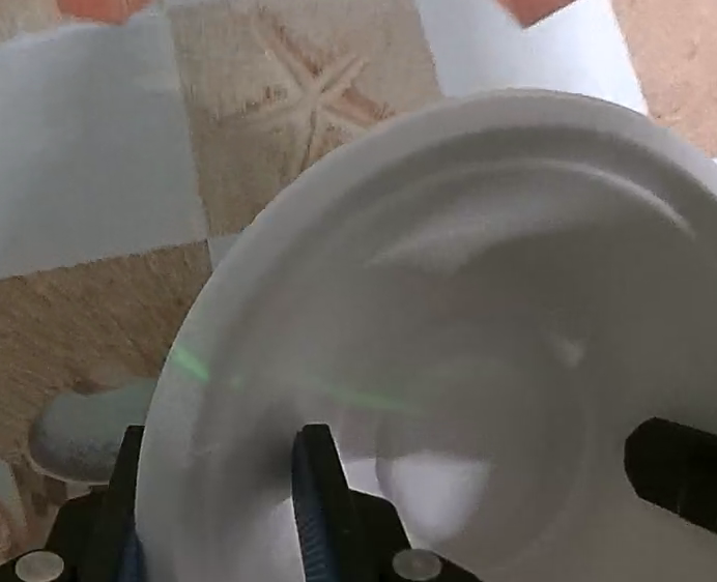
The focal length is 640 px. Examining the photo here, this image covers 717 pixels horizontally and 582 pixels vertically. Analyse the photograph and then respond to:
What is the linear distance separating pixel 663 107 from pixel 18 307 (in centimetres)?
17.2

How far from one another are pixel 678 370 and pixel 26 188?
0.148 m

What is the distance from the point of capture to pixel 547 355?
134 millimetres

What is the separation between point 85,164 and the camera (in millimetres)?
129

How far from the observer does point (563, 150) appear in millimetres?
102

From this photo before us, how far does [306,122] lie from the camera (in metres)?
0.139

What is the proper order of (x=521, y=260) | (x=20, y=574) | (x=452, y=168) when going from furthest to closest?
(x=521, y=260) > (x=452, y=168) > (x=20, y=574)

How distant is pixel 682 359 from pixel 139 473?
0.355 ft

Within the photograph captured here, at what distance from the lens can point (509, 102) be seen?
97 millimetres

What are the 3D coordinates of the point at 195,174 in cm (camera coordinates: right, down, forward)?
(-3.5, -2.5, 13.4)

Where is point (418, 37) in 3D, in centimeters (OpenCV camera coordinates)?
(1.6, -6.0, 14.5)

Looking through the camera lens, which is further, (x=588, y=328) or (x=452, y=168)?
(x=588, y=328)

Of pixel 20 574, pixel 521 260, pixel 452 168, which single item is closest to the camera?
pixel 20 574

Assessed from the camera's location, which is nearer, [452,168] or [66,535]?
[66,535]

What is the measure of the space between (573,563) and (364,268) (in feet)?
0.277

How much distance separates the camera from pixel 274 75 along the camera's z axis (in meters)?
0.138

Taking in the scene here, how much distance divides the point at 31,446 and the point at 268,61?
4.03 inches

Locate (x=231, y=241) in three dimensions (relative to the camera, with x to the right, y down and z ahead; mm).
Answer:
(-27, -11, 134)

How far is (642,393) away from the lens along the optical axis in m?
0.128

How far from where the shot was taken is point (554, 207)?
0.113 meters

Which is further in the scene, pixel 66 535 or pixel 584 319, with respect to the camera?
pixel 584 319

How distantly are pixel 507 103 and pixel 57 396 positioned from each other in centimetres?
10.7

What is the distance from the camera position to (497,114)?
3.82 inches
